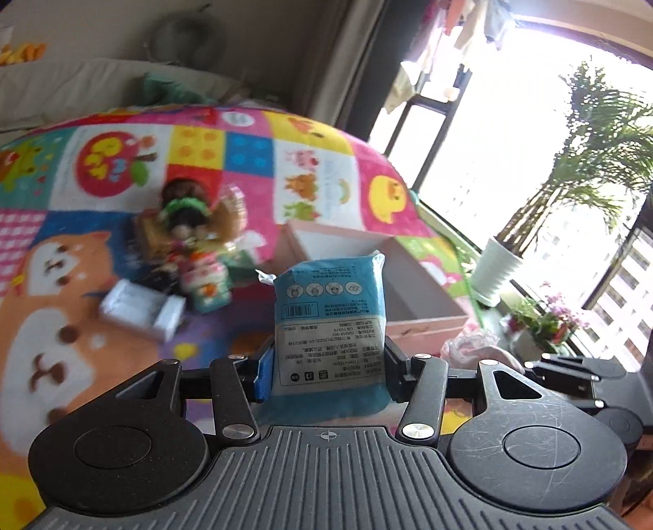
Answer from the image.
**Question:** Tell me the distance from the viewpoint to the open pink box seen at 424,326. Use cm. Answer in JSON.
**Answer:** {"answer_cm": 31.0}

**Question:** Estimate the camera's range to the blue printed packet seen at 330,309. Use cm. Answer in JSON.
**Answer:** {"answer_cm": 12.6}

